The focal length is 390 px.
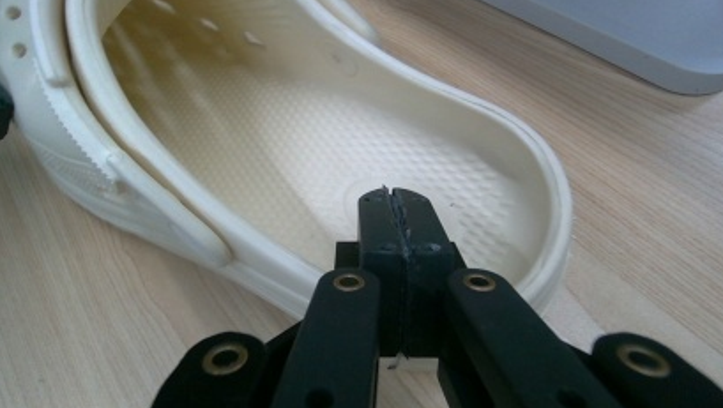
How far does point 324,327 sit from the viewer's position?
6.0 centimetres

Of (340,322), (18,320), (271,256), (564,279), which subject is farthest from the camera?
(18,320)

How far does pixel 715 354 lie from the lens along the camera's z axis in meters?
0.13

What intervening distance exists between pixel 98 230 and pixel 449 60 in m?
0.19

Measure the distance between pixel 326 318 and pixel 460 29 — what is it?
0.620 feet

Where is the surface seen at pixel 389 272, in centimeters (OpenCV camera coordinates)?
(0.6, 1.4, 8.0)

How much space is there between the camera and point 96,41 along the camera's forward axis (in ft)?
0.34

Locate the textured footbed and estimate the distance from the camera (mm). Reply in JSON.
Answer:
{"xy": [340, 156], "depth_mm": 172}

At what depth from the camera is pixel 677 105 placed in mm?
166

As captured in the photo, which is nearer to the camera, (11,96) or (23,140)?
(11,96)

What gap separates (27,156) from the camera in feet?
0.68

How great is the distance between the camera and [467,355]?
67mm

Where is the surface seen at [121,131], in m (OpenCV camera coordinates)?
(-0.059, -0.018, 0.093)

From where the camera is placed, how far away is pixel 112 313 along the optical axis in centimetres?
16.1

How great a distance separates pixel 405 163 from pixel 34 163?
0.20 meters

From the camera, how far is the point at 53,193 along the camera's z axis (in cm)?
19.4

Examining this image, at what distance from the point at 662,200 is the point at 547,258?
73 millimetres

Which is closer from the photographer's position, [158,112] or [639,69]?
[639,69]
